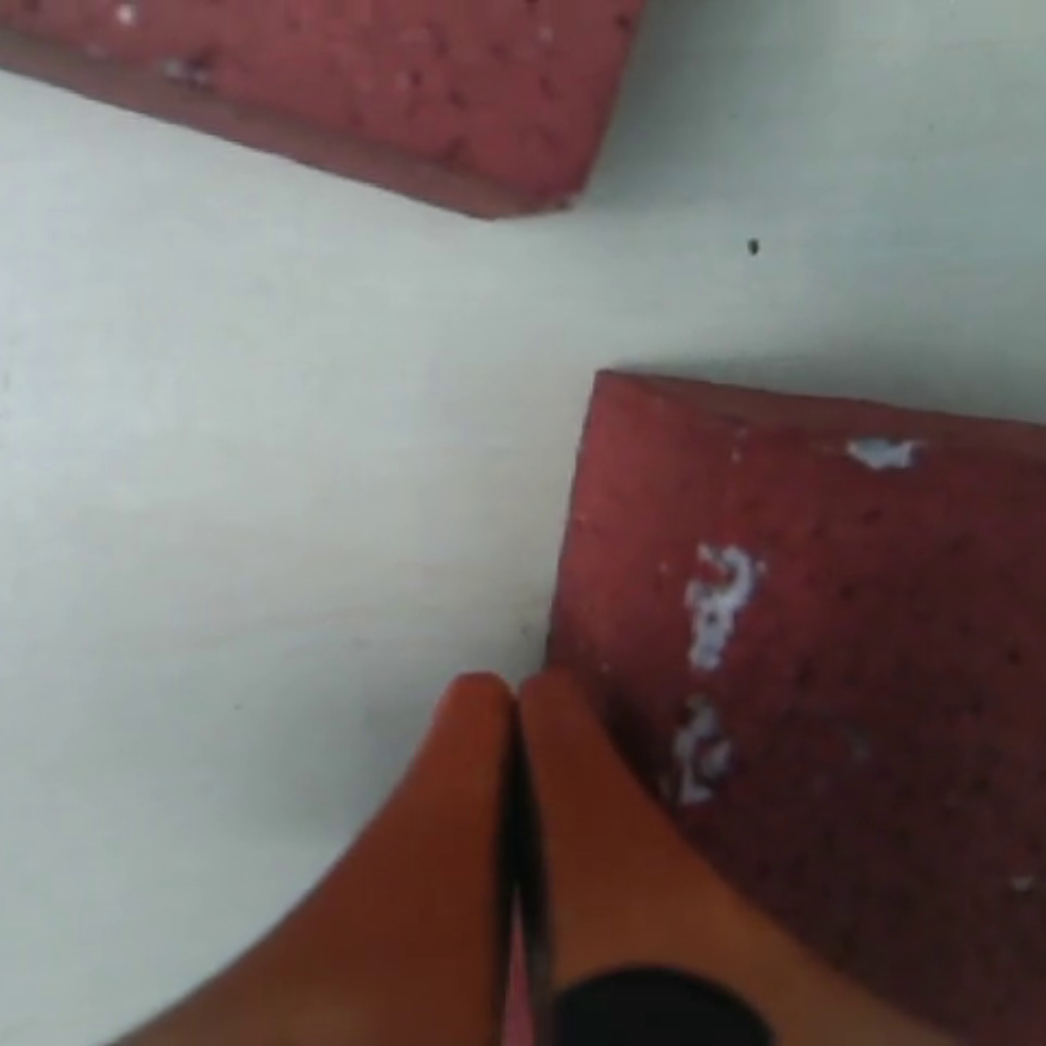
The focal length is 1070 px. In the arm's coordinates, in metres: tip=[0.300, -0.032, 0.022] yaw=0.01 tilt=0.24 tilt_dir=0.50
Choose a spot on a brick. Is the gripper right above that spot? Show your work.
Brick: at (885, 641)
Spot straight below the gripper: (467, 647)
Gap right in the picture ≈ 0.032 m
Gap up in the picture ≈ 0.020 m
Picture right, in the arm's axes = (cos(yaw), sin(yaw)) = (cos(0.01), sin(0.01)) = (1.000, 0.010)
Picture up, in the arm's axes = (-sin(yaw), cos(yaw)) = (-0.010, 1.000)
Move = gap right * picture right + gap up * picture up = 0.032 * (1.000, 0.010) + 0.020 * (-0.010, 1.000) = (0.032, 0.020) m
Target = tip + move = (0.300, -0.032) + (0.032, 0.020) = (0.332, -0.012) m
Distance to move = sqrt(0.032^2 + 0.020^2) = 0.038 m
Lined up (within 0.02 m)? 0.038 >= 0.02, so no
